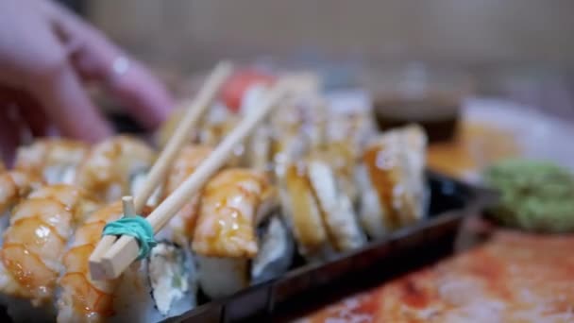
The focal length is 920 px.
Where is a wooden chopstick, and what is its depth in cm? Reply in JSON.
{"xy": [168, 154], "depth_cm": 35.6}
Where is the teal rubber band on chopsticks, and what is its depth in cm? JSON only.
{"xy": [134, 231], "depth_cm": 29.9}
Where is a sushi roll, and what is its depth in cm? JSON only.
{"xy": [232, 229], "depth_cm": 32.7}
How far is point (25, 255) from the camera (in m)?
0.315
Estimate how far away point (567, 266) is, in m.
0.414
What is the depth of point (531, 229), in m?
0.453
